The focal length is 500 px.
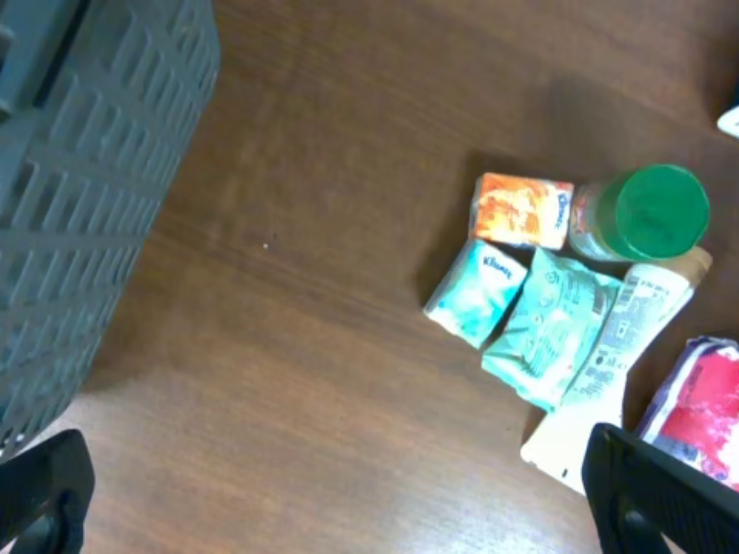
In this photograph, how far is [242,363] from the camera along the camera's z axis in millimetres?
415

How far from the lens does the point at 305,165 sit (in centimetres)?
41.5

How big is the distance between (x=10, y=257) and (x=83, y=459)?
5.59 inches

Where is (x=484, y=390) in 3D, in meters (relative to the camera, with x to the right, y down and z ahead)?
(0.097, 0.097, 0.433)

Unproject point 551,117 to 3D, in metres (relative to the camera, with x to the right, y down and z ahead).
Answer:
(0.154, -0.135, 0.431)

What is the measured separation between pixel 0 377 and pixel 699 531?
0.911ft

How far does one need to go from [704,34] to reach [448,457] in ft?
1.389

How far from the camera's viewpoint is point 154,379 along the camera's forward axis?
1.343 feet

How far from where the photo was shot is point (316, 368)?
1.379 ft

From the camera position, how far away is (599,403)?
1.304 feet

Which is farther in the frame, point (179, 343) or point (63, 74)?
point (179, 343)

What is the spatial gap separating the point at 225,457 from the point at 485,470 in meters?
0.223

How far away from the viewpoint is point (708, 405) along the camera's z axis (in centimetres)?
39.7

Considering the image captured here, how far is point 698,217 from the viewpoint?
13.49 inches

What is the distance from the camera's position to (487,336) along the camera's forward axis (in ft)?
1.319

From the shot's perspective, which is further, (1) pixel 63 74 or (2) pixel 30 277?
(2) pixel 30 277

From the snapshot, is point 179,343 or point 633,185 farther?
point 179,343
